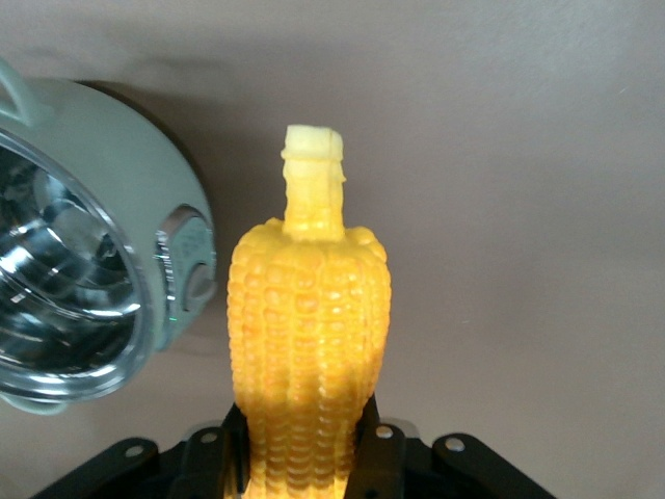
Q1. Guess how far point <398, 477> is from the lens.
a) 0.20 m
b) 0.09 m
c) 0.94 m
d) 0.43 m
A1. b)

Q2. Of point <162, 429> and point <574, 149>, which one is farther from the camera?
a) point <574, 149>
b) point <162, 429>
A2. b)

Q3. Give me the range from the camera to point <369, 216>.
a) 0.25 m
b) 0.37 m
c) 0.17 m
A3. b)

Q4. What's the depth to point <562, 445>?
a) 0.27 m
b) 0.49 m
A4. b)

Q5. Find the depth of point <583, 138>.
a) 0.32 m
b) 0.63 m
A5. a)

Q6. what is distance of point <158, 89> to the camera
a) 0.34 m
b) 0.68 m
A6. a)

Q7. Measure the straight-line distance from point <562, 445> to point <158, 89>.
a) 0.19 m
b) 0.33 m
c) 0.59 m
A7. c)

